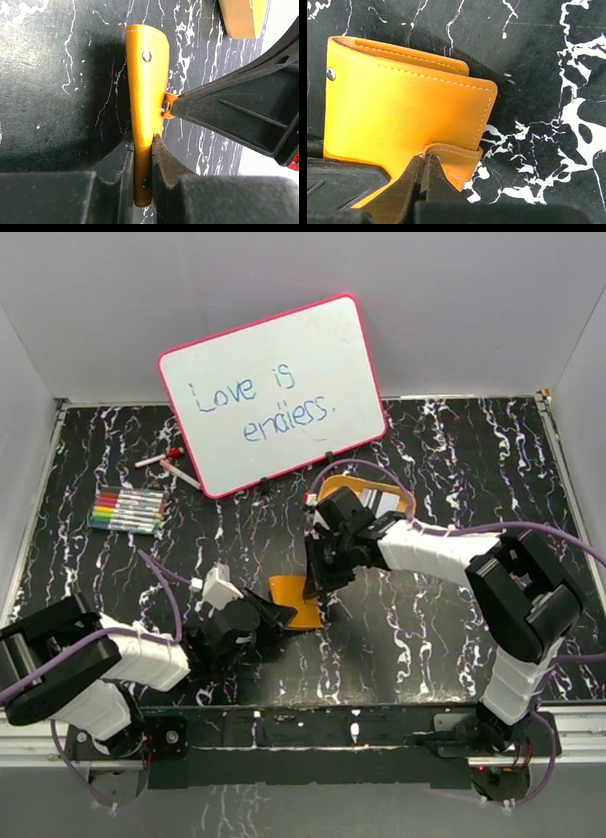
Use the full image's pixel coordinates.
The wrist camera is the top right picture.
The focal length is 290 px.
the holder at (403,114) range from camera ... 14.1 centimeters
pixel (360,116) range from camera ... 14.2 centimeters
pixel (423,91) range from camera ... 13.4 centimeters
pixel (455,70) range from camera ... 14.0 centimeters
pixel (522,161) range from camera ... 15.1 centimeters
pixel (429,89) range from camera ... 13.4 centimeters
